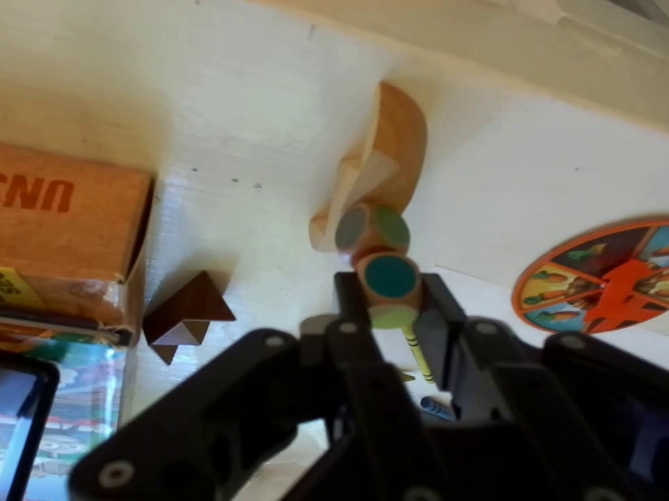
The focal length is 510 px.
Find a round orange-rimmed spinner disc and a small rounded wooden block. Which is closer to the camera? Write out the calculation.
Round orange-rimmed spinner disc: pixel (614, 277), depth ≈ 23.8 cm
Small rounded wooden block: pixel (389, 275), depth ≈ 15.9 cm
Depths: 15.9 < 23.8
Answer: small rounded wooden block
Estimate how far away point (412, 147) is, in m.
0.17
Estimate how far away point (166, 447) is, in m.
0.09
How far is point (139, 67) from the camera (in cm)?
16.2
